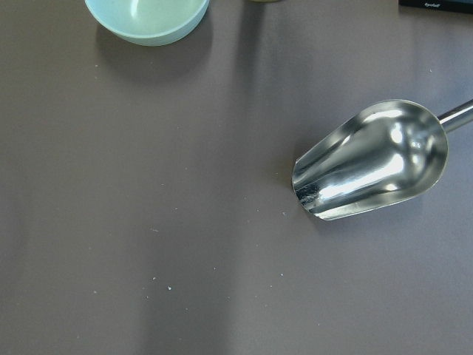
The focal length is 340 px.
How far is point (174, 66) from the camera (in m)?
0.39
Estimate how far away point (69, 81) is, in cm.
39.3
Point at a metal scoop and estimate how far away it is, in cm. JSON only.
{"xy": [369, 158], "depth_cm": 33.9}
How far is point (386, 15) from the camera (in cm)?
38.5
